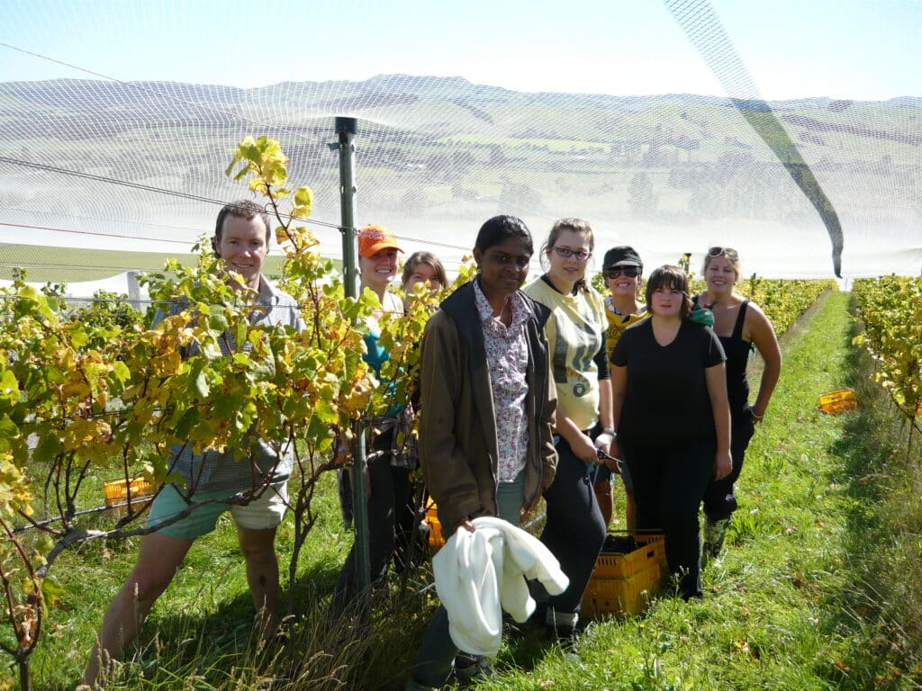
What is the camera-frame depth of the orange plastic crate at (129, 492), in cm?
487.9
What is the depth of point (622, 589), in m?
3.623
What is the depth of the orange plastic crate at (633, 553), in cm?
361.7
